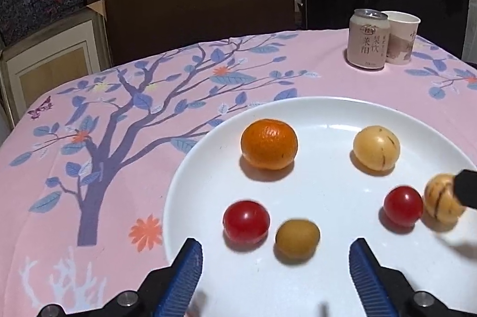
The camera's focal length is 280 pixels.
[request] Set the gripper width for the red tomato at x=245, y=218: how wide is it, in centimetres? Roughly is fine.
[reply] 3 cm
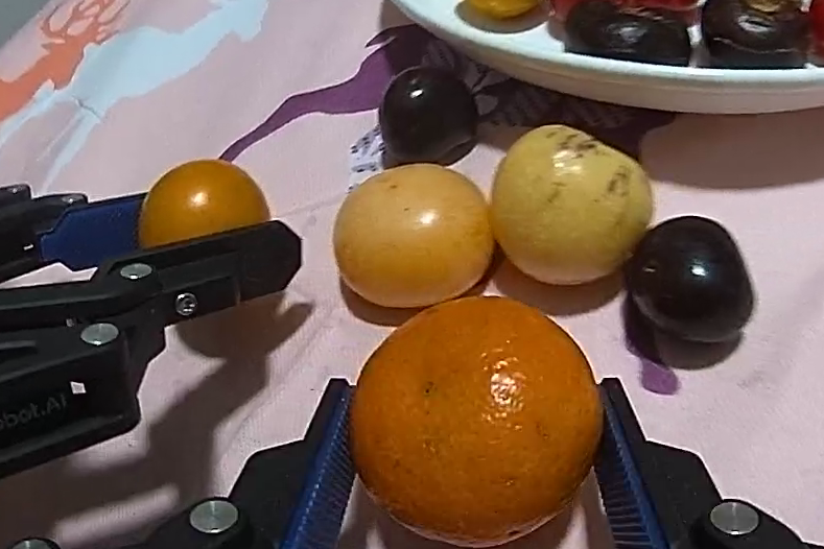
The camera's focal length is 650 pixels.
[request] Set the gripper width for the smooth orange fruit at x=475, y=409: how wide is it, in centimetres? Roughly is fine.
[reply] 4 cm
